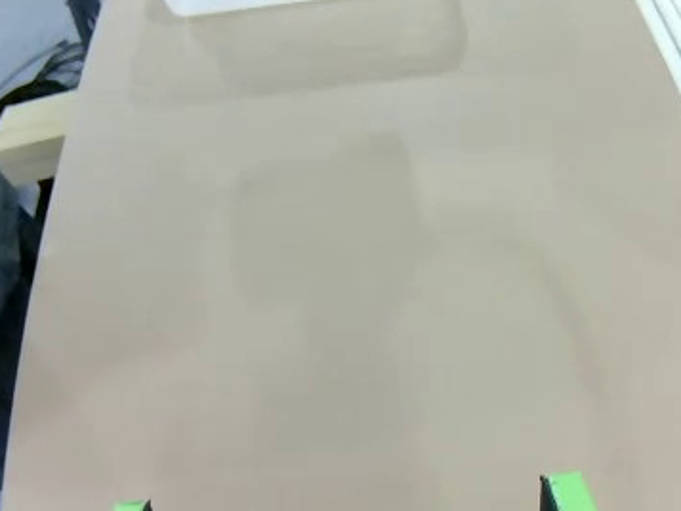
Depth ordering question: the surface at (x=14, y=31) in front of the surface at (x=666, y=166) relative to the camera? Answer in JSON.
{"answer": false}
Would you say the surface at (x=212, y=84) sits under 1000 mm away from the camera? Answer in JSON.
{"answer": true}
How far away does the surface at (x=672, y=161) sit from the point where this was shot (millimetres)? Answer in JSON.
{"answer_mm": 555}
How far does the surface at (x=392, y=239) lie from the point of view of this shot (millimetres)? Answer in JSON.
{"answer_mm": 544}
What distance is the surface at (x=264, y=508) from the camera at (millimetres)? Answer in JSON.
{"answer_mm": 446}
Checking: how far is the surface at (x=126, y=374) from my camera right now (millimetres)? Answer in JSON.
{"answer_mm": 510}
